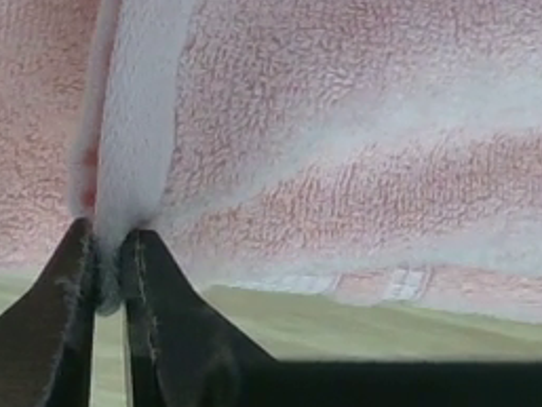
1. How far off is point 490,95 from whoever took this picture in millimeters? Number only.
187
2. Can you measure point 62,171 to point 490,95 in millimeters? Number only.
94
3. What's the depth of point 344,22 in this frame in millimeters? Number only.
171
